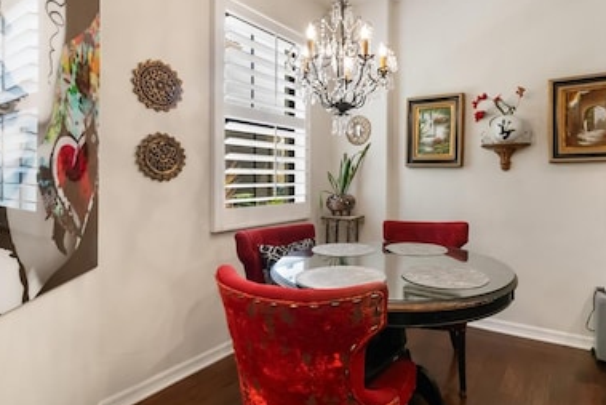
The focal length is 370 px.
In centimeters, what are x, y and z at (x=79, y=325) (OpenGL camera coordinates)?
(-96, -52, -196)

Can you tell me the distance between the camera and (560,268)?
2.56m

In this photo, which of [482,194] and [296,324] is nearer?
[296,324]

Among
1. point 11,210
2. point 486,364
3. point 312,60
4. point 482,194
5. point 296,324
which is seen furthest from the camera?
point 482,194

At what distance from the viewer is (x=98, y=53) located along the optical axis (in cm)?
188

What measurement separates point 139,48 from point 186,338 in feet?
5.68

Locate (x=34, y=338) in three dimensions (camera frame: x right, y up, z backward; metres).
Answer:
(-0.95, -0.47, -1.65)

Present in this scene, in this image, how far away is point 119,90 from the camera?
6.76 feet

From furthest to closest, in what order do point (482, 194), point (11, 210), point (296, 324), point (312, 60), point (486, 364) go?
point (482, 194), point (486, 364), point (312, 60), point (11, 210), point (296, 324)

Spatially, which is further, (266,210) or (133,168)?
(266,210)

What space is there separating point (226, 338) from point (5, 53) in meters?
2.12

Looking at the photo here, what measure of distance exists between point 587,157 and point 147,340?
3.01m

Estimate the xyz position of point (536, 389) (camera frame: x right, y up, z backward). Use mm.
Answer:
(1359, -1059, -2109)

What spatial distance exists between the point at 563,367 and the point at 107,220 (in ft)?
9.22

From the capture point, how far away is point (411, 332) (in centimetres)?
296

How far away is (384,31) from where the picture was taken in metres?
3.12

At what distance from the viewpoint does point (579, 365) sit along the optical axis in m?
2.30

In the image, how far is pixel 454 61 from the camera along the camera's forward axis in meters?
2.88

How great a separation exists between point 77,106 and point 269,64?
4.85ft

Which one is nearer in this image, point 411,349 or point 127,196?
point 127,196

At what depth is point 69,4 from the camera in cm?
163

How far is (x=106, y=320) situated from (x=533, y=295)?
2.76 metres

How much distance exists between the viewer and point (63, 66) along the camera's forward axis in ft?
5.31
